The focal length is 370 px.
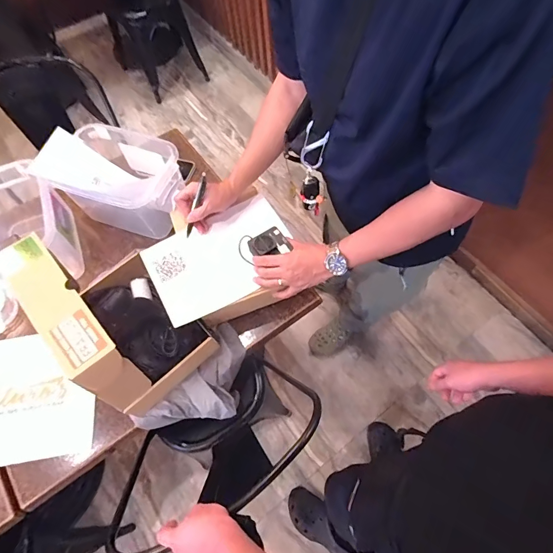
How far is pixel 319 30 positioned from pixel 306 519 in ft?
4.091

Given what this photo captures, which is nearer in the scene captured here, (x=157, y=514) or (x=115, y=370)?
(x=115, y=370)

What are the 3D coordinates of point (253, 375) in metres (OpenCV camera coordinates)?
(-0.059, 0.276, 1.015)

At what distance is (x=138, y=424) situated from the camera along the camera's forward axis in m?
0.718

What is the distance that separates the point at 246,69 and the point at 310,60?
1.768 m

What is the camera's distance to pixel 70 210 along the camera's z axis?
955 mm

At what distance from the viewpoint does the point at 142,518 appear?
1214 mm

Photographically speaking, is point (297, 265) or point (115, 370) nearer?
point (115, 370)

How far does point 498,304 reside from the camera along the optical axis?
1.462m

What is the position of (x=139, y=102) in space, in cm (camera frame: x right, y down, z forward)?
(-72.2, -92.9, 205.3)

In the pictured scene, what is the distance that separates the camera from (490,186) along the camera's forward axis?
1.417ft

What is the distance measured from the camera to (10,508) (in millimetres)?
671

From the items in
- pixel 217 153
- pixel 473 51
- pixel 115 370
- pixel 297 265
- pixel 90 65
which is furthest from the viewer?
pixel 90 65

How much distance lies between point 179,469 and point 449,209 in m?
1.232

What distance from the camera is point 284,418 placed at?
133.1 centimetres

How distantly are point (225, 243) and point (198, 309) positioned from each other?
0.494 feet

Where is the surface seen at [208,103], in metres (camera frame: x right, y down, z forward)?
(-0.353, -0.932, 2.042)

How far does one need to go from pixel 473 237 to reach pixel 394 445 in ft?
2.722

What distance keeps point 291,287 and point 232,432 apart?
1.551 ft

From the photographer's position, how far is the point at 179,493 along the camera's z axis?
1235 mm

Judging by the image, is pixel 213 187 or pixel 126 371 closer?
pixel 126 371

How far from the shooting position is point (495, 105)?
39.5cm

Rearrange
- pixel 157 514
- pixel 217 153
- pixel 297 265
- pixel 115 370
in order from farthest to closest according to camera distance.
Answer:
pixel 217 153
pixel 157 514
pixel 297 265
pixel 115 370
